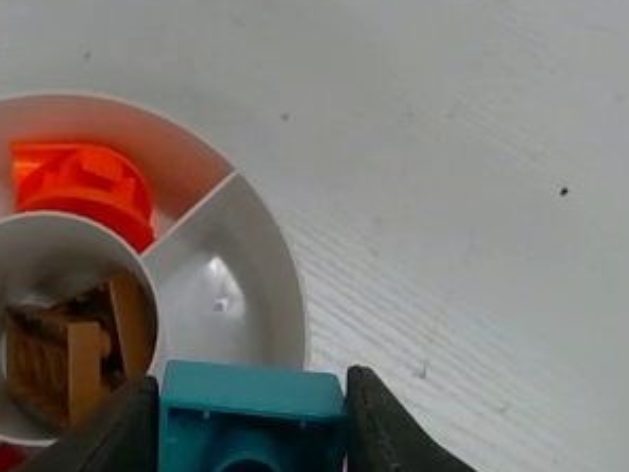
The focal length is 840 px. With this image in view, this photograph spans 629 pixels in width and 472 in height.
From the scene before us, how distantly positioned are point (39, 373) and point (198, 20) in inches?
6.94

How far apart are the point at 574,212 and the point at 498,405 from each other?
0.306ft

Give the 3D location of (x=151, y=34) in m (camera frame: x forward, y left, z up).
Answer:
(0.361, 0.070, 0.086)

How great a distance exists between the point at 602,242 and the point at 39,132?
0.244m

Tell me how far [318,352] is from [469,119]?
0.409 ft

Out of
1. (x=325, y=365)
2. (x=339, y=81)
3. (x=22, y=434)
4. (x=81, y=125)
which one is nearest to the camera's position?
(x=22, y=434)

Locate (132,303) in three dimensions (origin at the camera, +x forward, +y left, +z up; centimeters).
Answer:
(24.7, 5.4, -2.0)

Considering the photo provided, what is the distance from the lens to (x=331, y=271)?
0.353m

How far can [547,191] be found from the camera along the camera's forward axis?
377 mm

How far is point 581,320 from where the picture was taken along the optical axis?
1.204 ft

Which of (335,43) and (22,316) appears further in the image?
(335,43)

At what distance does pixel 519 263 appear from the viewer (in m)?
0.368

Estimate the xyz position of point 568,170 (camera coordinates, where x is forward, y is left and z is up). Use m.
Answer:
(0.381, -0.113, 0.029)

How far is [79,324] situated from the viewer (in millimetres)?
236

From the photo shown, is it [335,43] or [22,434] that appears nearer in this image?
[22,434]

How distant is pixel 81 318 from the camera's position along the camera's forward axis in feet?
0.808

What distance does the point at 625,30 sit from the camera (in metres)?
0.402

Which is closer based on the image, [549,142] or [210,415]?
[210,415]

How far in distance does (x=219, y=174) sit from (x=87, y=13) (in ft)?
0.458

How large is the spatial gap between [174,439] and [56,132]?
16.4cm

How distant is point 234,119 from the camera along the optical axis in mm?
359

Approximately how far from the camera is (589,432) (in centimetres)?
35.7

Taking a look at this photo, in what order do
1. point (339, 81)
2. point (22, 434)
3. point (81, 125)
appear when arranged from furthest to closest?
point (339, 81), point (81, 125), point (22, 434)
